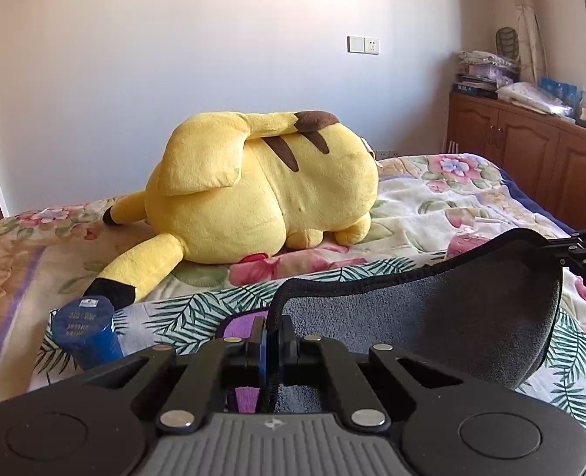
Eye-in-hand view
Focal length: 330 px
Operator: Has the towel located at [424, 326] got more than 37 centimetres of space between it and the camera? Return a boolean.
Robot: false
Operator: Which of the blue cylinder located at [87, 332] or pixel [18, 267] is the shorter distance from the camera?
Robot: the blue cylinder located at [87, 332]
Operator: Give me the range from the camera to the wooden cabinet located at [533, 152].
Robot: approximately 112.2 centimetres
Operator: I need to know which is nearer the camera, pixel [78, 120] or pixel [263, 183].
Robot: pixel [263, 183]
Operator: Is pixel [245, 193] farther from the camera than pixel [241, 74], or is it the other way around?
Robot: pixel [241, 74]
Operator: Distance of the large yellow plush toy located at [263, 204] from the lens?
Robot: approximately 46.4 centimetres
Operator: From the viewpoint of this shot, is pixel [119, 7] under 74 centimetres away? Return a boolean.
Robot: false
